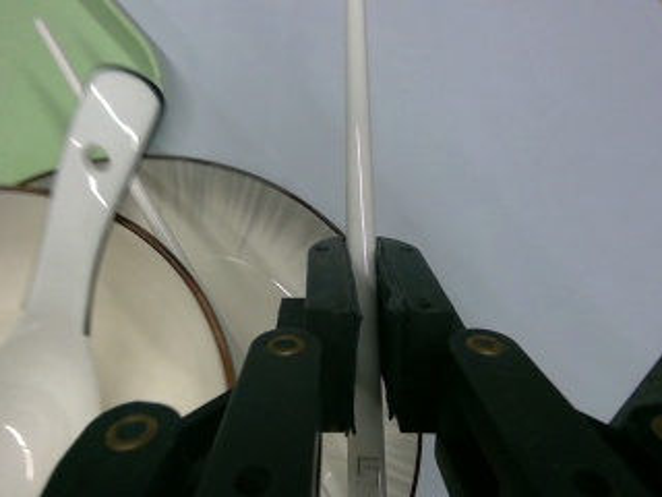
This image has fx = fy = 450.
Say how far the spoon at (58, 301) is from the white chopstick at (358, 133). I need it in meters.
Around 0.088 meters.
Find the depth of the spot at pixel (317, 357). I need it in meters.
About 0.066 meters.
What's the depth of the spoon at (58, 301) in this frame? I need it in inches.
Close to 4.5 inches.
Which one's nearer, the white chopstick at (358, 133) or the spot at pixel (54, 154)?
It's the white chopstick at (358, 133).
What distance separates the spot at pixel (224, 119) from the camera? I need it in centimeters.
The depth is 19.1 centimeters.
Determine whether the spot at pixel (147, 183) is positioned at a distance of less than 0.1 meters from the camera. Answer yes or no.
no
